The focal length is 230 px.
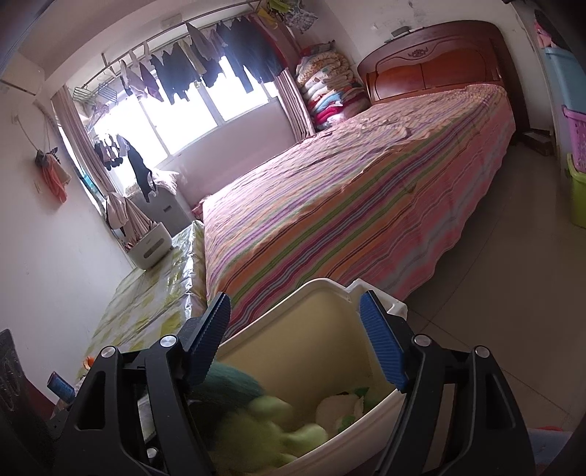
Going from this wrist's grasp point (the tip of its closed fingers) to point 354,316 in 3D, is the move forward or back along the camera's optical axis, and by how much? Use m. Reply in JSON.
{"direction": "forward", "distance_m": 0.091}

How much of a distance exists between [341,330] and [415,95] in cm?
205.4

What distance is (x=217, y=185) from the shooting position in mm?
2631

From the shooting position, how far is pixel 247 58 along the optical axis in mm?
1847

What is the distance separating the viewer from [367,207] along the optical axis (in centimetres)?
44.7

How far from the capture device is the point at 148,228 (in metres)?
1.679

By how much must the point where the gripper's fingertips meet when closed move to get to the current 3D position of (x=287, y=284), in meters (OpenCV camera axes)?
(-0.014, 0.045, 0.275)

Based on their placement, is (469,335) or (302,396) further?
(469,335)

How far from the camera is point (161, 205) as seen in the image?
1.914 meters

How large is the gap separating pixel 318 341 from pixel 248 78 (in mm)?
2725

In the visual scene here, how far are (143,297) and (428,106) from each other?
1512 mm

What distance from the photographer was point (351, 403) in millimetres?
241

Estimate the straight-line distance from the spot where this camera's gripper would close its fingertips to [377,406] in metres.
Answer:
0.089

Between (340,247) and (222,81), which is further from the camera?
(222,81)

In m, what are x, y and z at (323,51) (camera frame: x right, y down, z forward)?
(0.342, -2.213, 1.929)

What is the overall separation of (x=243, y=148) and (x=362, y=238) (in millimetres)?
2592

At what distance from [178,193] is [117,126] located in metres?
1.343

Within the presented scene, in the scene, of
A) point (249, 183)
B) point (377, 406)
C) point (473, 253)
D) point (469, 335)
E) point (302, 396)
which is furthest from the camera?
point (249, 183)

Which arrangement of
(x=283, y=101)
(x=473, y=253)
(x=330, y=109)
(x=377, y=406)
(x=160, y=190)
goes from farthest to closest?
(x=283, y=101) → (x=330, y=109) → (x=160, y=190) → (x=473, y=253) → (x=377, y=406)

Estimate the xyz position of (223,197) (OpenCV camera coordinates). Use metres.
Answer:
(-0.384, -0.231, 1.170)

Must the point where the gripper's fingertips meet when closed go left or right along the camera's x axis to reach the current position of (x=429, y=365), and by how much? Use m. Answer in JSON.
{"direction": "right", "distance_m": 0.044}

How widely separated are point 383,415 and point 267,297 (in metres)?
0.306

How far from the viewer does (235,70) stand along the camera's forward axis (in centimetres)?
194.1

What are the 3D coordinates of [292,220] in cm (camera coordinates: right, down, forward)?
(-0.3, -3.7, 43.0)

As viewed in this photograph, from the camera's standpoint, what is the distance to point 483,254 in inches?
22.28

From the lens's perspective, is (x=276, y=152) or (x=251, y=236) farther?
(x=276, y=152)

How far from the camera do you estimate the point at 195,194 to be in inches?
100.40
